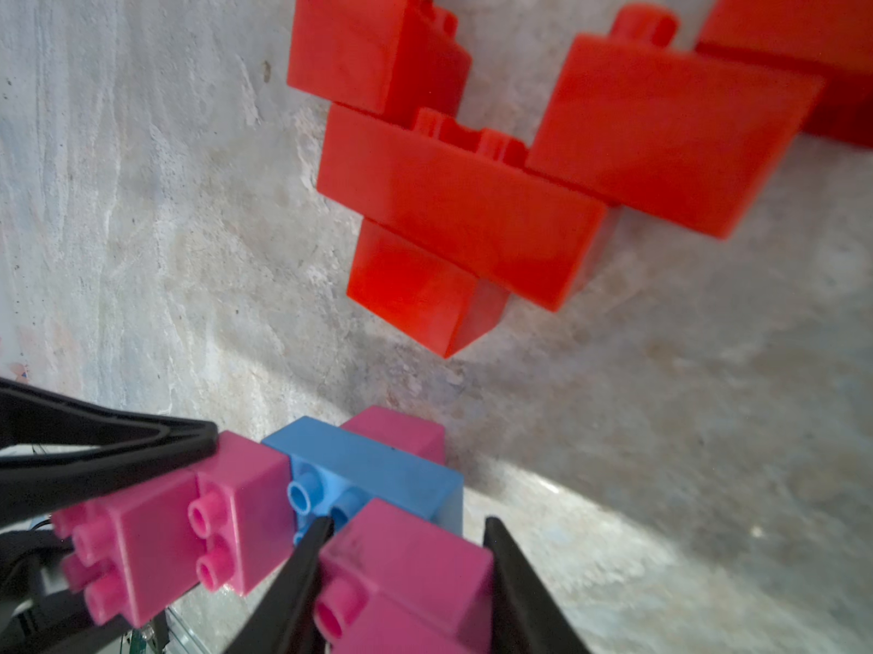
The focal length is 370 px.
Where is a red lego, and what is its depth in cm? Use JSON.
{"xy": [380, 58], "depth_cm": 7.6}
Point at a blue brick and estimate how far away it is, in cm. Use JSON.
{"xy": [347, 468], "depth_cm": 10.2}
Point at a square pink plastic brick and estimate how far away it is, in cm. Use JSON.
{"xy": [241, 514], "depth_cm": 9.6}
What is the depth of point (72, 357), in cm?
34.3
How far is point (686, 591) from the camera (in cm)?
9.3
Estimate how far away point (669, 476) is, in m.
0.090
